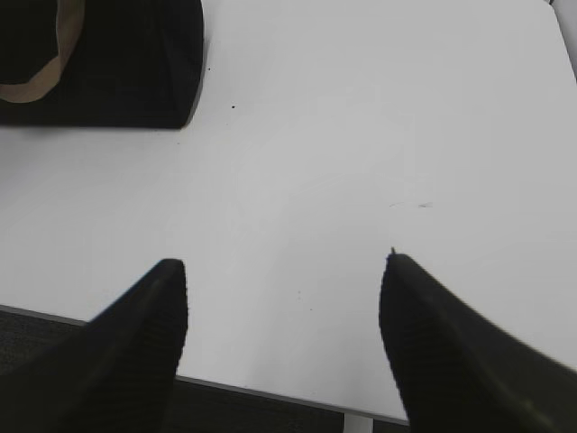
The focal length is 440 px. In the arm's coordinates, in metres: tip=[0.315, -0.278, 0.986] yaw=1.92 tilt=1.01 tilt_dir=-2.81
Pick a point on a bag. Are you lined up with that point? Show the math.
Bag: at (41, 31)
Going straight down, the gripper lands at: (270, 411)
Offset right in the picture ≈ -0.190 m
Offset up in the picture ≈ 0.271 m
Picture right, in the arm's axes = (cos(yaw), sin(yaw)) = (cos(1.92), sin(1.92)) = (-0.342, 0.940)
Picture up, in the arm's axes = (-sin(yaw), cos(yaw)) = (-0.940, -0.342)
Move = offset right × picture right + offset up × picture up = -0.190 × (-0.342, 0.940) + 0.271 × (-0.940, -0.342) = (-0.190, -0.271) m
Goal = tip + move = (0.315, -0.278) + (-0.190, -0.271) = (0.125, -0.549) m
Distance to move = √((-0.190)² + (-0.271)²) = 0.331 m
Lined up (within 0.02 m)? 0.331 ≥ 0.02, so no
